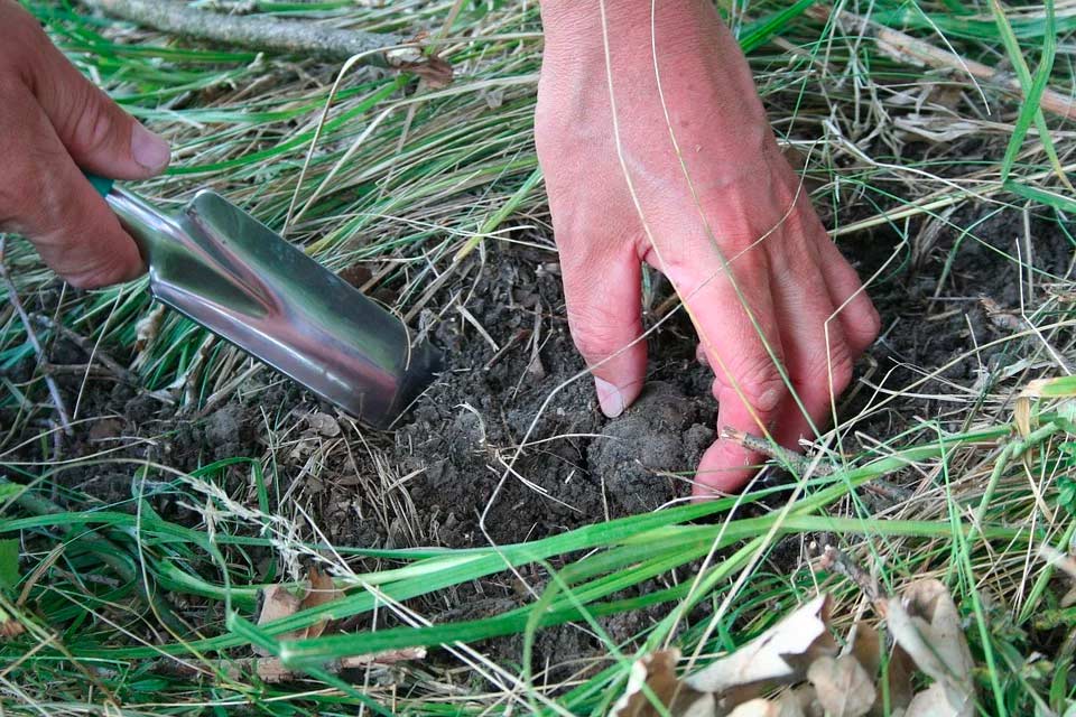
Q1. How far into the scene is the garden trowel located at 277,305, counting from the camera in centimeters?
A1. Roughly 53.2 cm.

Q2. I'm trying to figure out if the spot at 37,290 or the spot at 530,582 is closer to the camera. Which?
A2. The spot at 530,582.

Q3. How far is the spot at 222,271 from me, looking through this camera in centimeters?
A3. Roughly 52.9 cm.

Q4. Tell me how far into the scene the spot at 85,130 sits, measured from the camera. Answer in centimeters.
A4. Roughly 50.4 cm.

